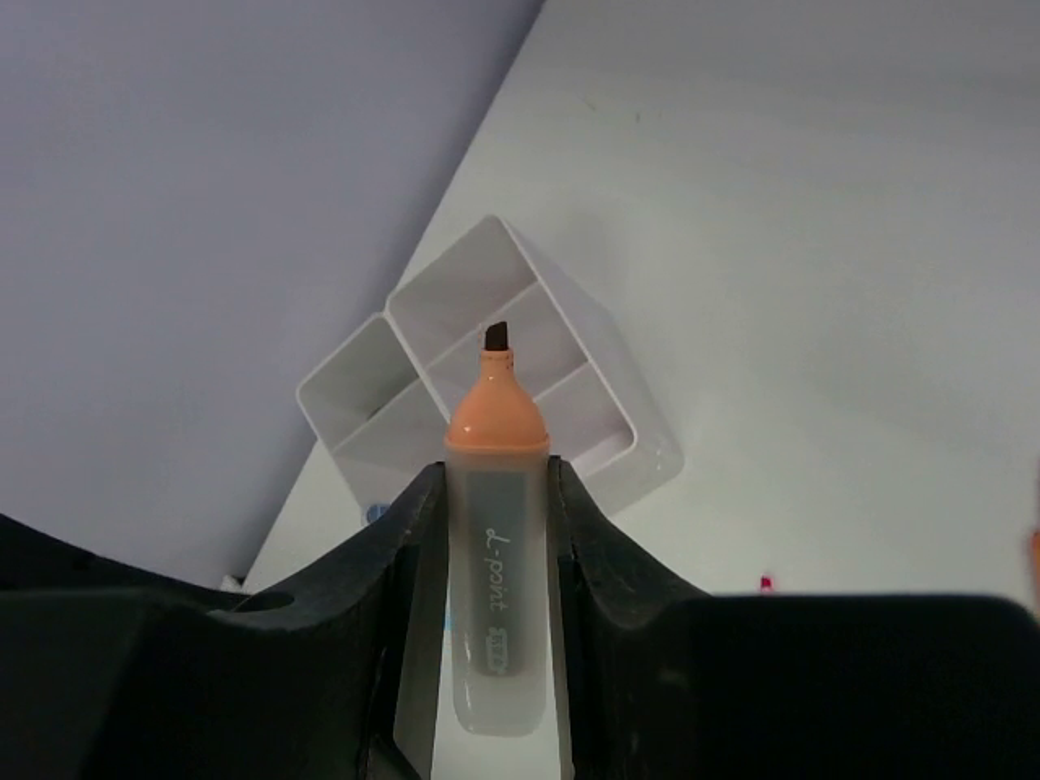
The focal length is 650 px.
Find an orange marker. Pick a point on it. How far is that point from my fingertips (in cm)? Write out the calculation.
Where the fingertips would meet: at (500, 478), depth ≈ 14.9 cm
Orange marker: at (496, 439), depth ≈ 13.7 cm
Ahead = object depth - fingertip depth = 13.7 - 14.9 = -1.2 cm
Right of the fingertips ≈ 0.0 cm
Down from the fingertips ≈ -1.0 cm
Total distance = √(ahead² + right² + down²) = √((-1.2)² + 0.0² + (-1.0)²) = 1.6 cm
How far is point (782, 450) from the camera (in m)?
0.367
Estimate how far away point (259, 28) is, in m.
0.494
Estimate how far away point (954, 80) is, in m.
0.367
